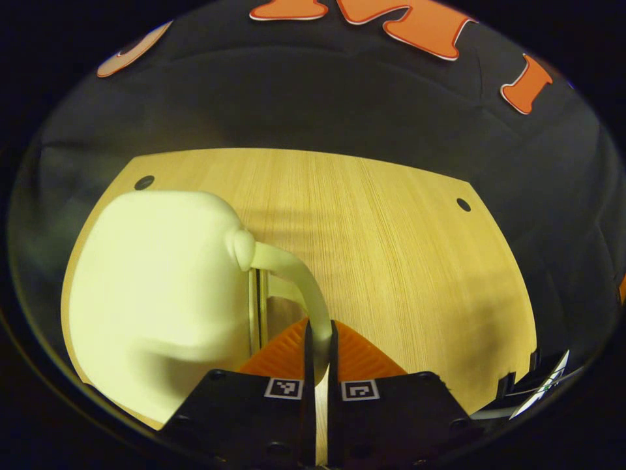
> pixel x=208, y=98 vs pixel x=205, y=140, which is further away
pixel x=205, y=140
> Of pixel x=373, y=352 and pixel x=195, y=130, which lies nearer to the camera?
pixel x=373, y=352
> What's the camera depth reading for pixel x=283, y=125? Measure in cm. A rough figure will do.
about 37 cm
